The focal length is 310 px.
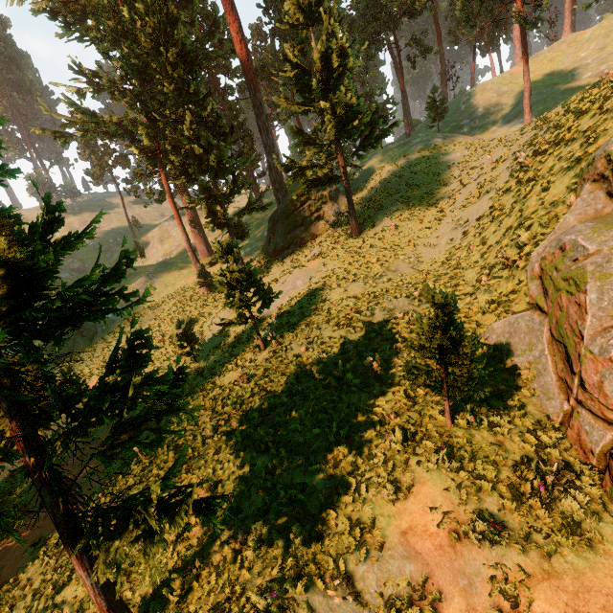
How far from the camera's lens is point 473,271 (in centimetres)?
1426

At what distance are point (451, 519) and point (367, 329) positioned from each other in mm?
7666

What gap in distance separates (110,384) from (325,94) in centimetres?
2245

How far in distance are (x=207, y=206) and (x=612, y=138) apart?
2490 cm

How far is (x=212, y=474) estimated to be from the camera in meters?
10.1

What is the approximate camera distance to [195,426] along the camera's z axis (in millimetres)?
13633

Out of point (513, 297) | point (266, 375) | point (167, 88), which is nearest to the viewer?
point (513, 297)

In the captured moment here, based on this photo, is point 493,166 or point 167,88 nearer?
point 493,166

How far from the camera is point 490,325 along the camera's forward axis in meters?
10.4

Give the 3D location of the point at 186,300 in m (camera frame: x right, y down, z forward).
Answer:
(-13.16, -0.68, 33.56)

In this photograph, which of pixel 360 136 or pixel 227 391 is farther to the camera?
pixel 360 136

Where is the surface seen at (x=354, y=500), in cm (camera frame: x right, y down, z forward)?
(114, 458, 724)

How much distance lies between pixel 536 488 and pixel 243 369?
1318 centimetres

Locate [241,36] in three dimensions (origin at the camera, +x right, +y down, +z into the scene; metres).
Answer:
(-5.81, -24.25, 27.56)

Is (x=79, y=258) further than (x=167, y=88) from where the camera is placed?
Yes

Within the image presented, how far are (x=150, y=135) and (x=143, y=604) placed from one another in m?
32.4

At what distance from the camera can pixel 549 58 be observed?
45188 mm

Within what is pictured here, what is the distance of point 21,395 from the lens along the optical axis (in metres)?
4.34

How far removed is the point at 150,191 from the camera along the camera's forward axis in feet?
111

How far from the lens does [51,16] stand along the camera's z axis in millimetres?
31266

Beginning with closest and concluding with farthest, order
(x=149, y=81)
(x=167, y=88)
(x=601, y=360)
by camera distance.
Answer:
(x=601, y=360)
(x=167, y=88)
(x=149, y=81)

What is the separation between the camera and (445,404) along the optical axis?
747cm

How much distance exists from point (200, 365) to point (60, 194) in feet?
270
